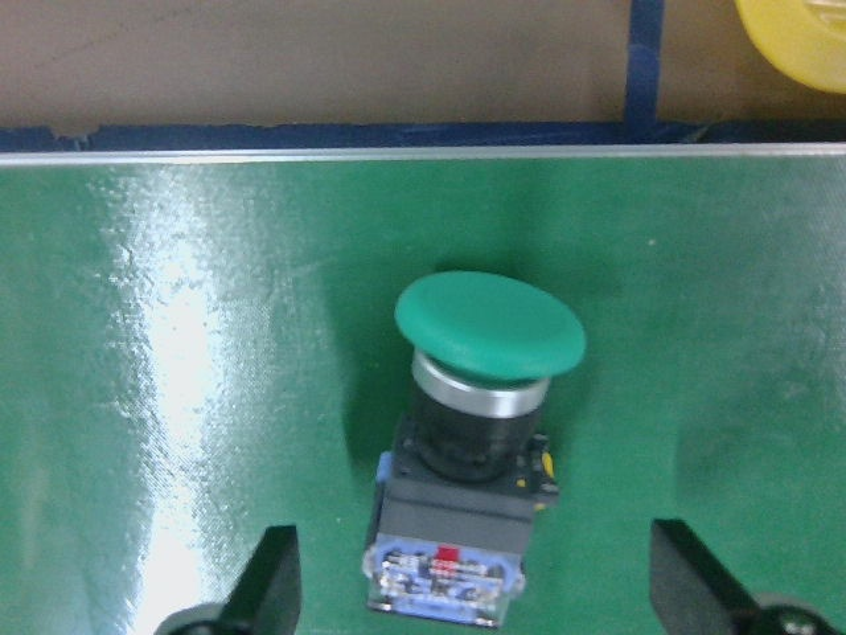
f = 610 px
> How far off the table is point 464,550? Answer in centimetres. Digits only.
2.2
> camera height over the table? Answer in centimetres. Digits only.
13.6
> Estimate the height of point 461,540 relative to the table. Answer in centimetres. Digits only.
2.2
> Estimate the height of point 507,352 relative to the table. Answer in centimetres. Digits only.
1.9
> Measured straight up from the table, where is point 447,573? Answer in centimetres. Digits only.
2.1
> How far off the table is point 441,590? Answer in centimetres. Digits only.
2.0
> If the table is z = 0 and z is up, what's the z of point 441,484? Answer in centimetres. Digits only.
2.0
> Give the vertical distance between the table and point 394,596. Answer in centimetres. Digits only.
1.9
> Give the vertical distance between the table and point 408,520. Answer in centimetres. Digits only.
2.1
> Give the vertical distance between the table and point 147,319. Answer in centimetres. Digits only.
0.0
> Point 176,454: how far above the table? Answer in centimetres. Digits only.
0.0
